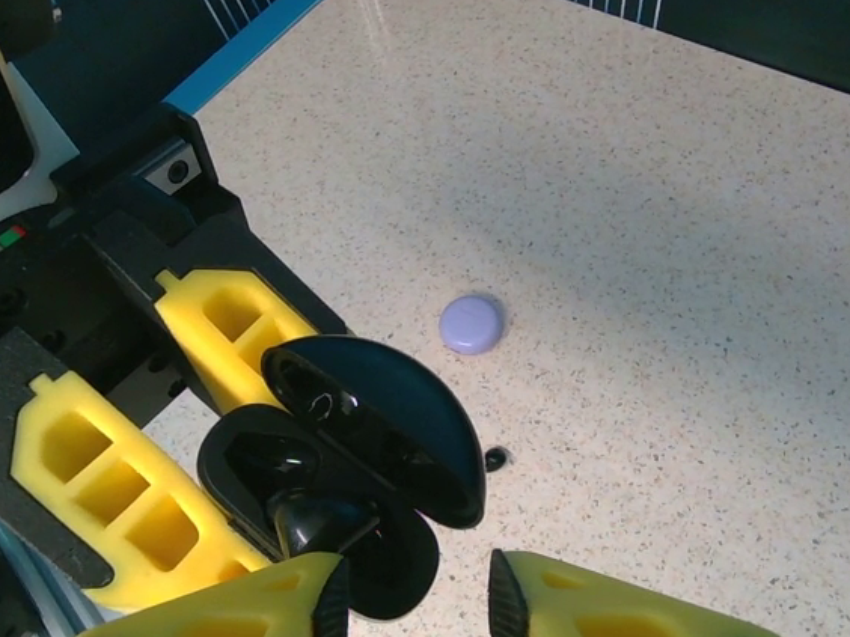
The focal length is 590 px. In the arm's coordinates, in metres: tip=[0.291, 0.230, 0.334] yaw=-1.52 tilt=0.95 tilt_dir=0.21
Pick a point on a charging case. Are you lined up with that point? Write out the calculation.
Charging case: pixel (262, 452)
Spot straight below the gripper: (428, 585)
Offset right in the picture ≈ -0.028 m
Offset up in the picture ≈ 0.022 m
Picture right, in the arm's axes = (cos(yaw), sin(yaw)) = (cos(-1.52), sin(-1.52)) = (0.051, -0.999)
Picture up, in the arm's axes = (-sin(yaw), cos(yaw)) = (0.999, 0.051)
Move = offset right × picture right + offset up × picture up = -0.028 × (0.051, -0.999) + 0.022 × (0.999, 0.051) = (0.021, 0.029) m
Target = tip + move = (0.291, 0.230) + (0.021, 0.029) = (0.312, 0.259) m
Distance to move = √(0.021² + 0.029²) = 0.036 m
Lined up (within 0.02 m)? 0.036 ≥ 0.02, so no
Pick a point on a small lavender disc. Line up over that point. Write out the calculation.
Small lavender disc: pixel (469, 323)
Spot straight below the gripper: (428, 585)
Offset right in the picture ≈ -0.020 m (measured in the arm's xy plane; from this camera angle, the point appears right of the landing spot)
Offset up in the picture ≈ 0.222 m
Picture right, in the arm's axes = (cos(yaw), sin(yaw)) = (cos(-1.52), sin(-1.52)) = (0.051, -0.999)
Picture up, in the arm's axes = (-sin(yaw), cos(yaw)) = (0.999, 0.051)
Move = offset right × picture right + offset up × picture up = -0.020 × (0.051, -0.999) + 0.222 × (0.999, 0.051) = (0.221, 0.031) m
Target = tip + move = (0.291, 0.230) + (0.221, 0.031) = (0.512, 0.261) m
Distance to move = √(0.221² + 0.031²) = 0.223 m
Lined up already (within 0.02 m)? 0.223 ≥ 0.02, so no
